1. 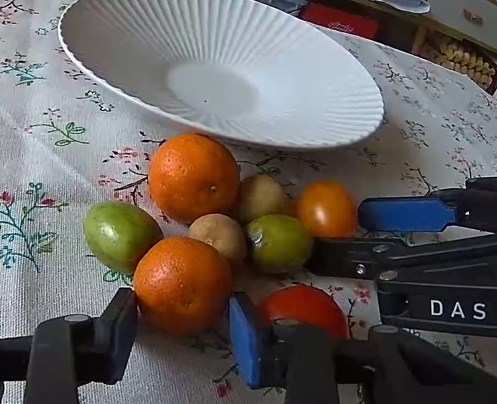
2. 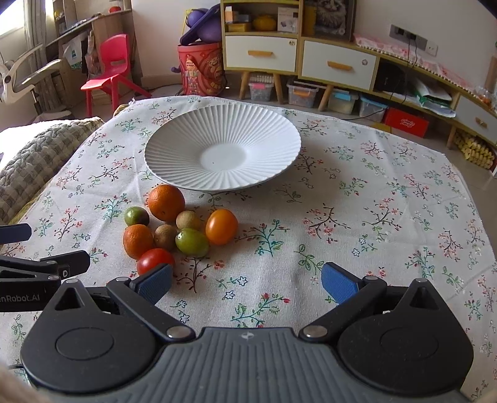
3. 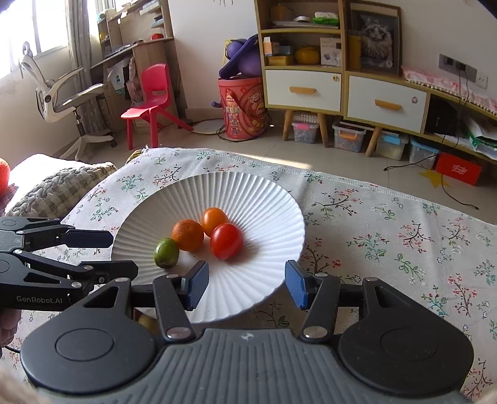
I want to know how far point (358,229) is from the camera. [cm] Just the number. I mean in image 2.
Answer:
24.6
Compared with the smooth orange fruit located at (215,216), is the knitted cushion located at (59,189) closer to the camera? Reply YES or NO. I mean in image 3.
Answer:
NO
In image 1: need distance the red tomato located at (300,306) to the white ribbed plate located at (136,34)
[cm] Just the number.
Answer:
21.9
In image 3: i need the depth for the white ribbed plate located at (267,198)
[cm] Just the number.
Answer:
27.2
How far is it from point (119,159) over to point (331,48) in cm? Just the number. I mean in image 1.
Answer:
19.5
